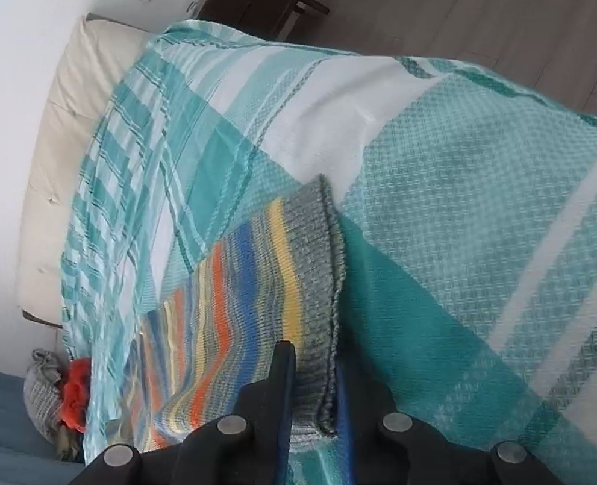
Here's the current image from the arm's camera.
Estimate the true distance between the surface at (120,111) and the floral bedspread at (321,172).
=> I can't tell, because I don't see any floral bedspread.
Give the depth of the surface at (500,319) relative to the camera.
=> Roughly 7 cm.
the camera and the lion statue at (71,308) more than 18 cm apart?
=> No lion statue in view, so I can't say.
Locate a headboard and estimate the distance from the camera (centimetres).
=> (64,156), 135 cm
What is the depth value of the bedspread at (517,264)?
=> Close to 7 cm.
